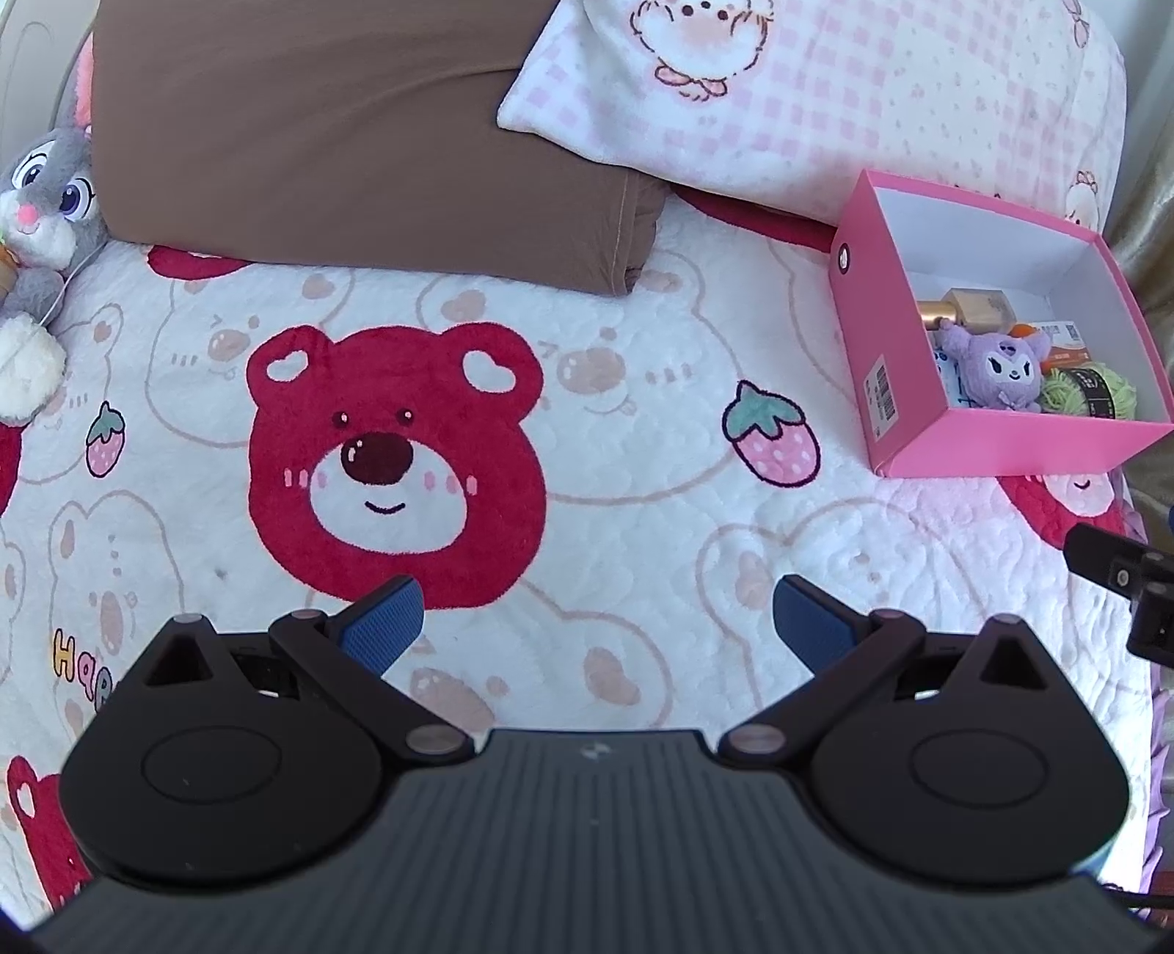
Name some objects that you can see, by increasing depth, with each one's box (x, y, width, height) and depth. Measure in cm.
white patterned pillow: [498, 0, 628, 230]; 32.1 cm
purple plush toy: [938, 321, 113, 91]; 32.2 cm
brown pillow: [92, 0, 575, 295]; 34.6 cm
pink box: [830, 172, 344, 306]; 39.0 cm

